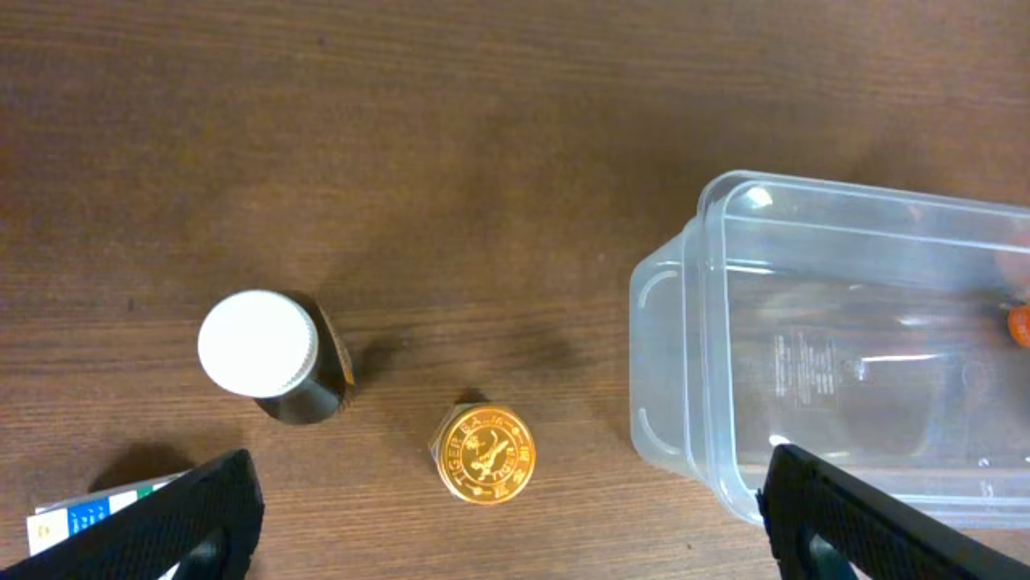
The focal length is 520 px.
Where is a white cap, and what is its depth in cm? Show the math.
Location: (259, 335)
Opposite edges: (258, 290), (258, 397)
Apparent span = 397 - 290 = 107 px
Physical span: about 3.0 cm
Depth = focal length * physical span / apparent span = 520 * 3.0 / 107 = 14.6 cm
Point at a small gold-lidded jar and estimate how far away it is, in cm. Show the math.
Location: (480, 448)
Opposite edges: (433, 454), (535, 454)
Apparent span = 535 - 433 = 102 px
Physical span: about 4.1 cm
Depth = focal length * physical span / apparent span = 520 * 4.1 / 102 = 20.9 cm
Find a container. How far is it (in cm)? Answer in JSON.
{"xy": [824, 298], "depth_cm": 32.0}
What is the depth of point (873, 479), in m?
0.302
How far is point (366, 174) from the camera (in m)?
0.279
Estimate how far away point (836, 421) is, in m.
0.304
